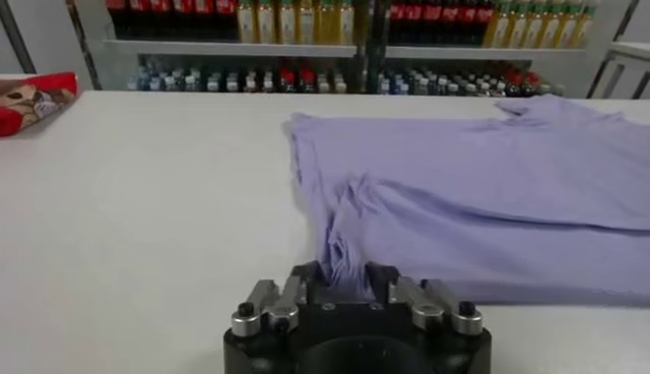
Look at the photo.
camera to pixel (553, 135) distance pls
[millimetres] 470 millimetres
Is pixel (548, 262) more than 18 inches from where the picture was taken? No
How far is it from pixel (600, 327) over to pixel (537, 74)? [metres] 1.701 metres
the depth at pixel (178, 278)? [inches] 9.2 inches
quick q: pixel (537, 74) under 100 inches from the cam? Yes
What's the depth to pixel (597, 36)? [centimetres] 134.4 centimetres
